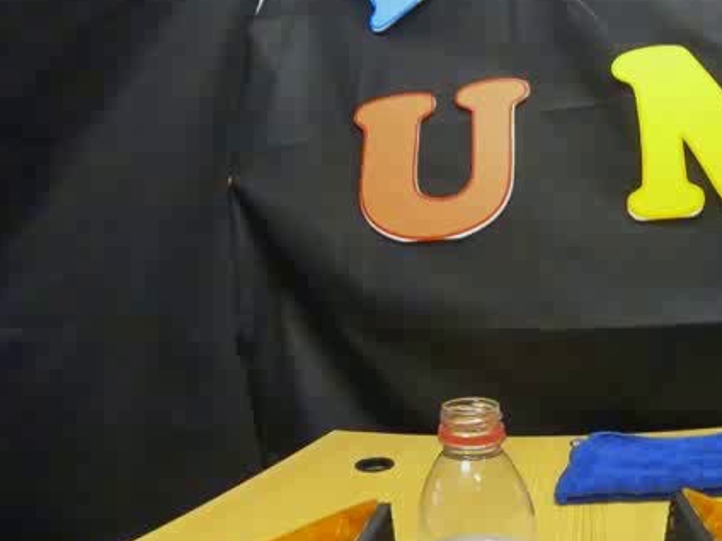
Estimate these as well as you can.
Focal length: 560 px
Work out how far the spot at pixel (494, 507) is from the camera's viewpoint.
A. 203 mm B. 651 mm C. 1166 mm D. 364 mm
A. 203 mm
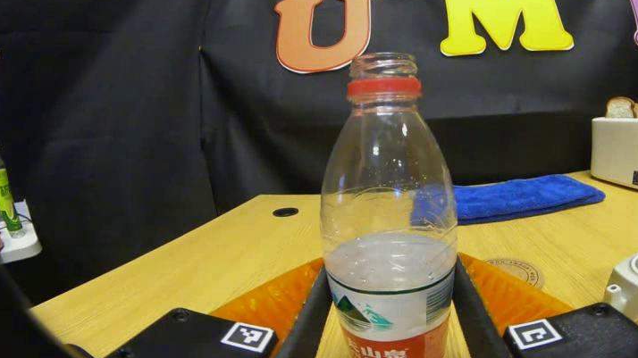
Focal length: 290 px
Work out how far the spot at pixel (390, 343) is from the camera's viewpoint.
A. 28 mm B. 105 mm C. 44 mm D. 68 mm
B. 105 mm
